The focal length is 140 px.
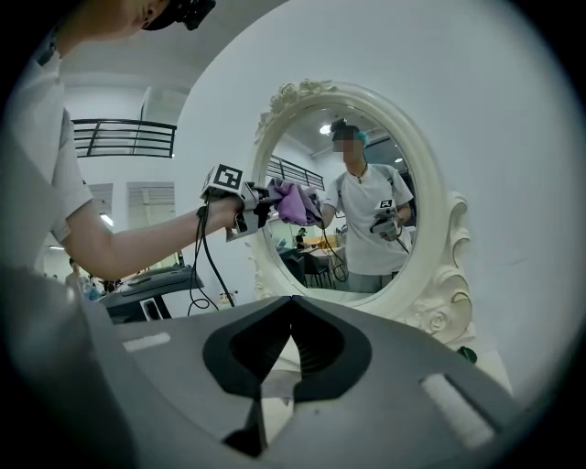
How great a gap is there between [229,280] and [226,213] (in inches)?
18.41

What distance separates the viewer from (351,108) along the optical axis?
0.254 metres

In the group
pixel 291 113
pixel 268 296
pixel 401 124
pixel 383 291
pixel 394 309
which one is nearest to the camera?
pixel 401 124

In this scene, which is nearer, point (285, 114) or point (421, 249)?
point (421, 249)

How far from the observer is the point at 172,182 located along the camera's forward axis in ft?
5.908

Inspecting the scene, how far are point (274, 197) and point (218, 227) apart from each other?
15.3 centimetres

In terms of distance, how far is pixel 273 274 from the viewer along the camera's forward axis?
0.452 metres

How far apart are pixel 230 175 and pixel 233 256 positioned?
1.364 feet

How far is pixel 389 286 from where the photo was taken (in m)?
0.266

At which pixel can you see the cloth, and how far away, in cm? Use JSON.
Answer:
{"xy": [295, 201], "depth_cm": 36.6}

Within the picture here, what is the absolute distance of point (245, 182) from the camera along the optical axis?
10.76 inches

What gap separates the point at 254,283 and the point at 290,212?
34.0 cm

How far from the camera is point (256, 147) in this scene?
1.355ft

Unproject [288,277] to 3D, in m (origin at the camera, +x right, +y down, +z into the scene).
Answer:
(-0.014, 0.157, 0.451)

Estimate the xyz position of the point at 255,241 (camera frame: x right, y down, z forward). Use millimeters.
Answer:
(-135, 39, 480)

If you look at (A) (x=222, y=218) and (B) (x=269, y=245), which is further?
(B) (x=269, y=245)

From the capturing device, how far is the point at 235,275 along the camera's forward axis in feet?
1.896

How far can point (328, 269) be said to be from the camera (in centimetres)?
253.1
